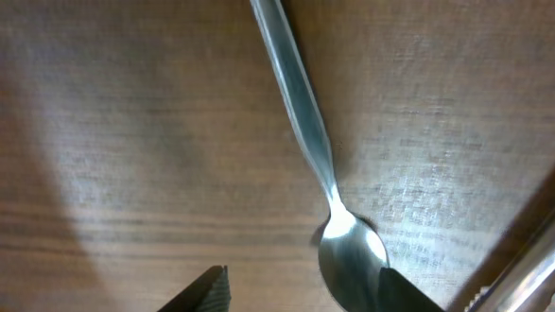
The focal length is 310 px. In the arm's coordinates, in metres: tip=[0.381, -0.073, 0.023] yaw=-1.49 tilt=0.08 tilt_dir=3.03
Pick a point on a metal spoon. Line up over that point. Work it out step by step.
Metal spoon: pixel (330, 222)
Going straight down, the gripper lands at: (301, 218)
Offset right in the image ≈ 0.012 m
Offset up in the image ≈ -0.001 m
Image right, in the arm's axes = (cos(yaw), sin(yaw)) = (cos(-1.49), sin(-1.49)) = (0.081, -0.997)
Image up, in the arm's axes = (-sin(yaw), cos(yaw)) = (0.997, 0.081)
Move = offset right × image right + offset up × image up = 0.012 × (0.081, -0.997) + (-0.001) × (0.997, 0.081) = (0.000, -0.012) m
Goal = tip + move = (0.381, -0.073) + (0.000, -0.012) = (0.381, -0.085) m
Distance to move = √(0.000² + (-0.012)²) = 0.012 m
Lined up before moving (within 0.02 m)? 0.012 < 0.02, so yes
